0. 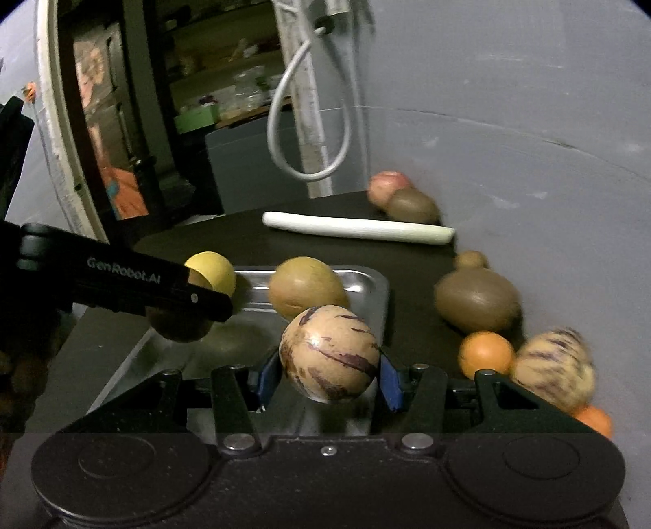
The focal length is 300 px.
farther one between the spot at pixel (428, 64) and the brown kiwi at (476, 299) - the spot at pixel (428, 64)
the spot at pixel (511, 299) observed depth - 177 mm
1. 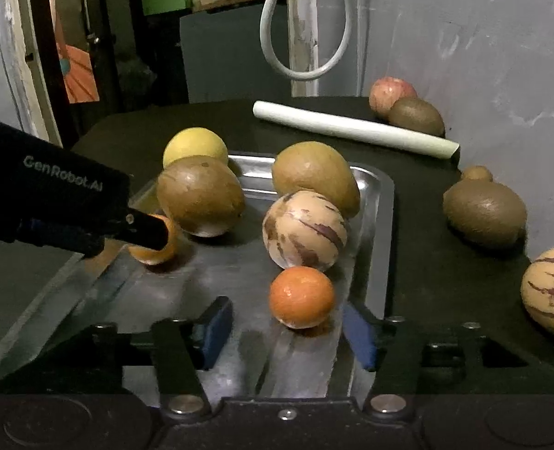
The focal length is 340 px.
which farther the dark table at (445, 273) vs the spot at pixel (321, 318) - the dark table at (445, 273)
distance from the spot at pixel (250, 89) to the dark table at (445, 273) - 1055 mm
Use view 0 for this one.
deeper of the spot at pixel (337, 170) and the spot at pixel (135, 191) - the spot at pixel (135, 191)
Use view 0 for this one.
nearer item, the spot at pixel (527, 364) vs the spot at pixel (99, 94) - the spot at pixel (527, 364)
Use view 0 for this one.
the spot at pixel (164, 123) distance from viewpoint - 1569 mm
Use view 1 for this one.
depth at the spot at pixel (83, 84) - 1400 mm
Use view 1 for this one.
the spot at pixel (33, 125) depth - 783 mm
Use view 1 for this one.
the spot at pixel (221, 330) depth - 115 mm
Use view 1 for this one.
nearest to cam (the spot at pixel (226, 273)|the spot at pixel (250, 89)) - the spot at pixel (226, 273)
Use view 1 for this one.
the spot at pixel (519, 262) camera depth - 210 mm
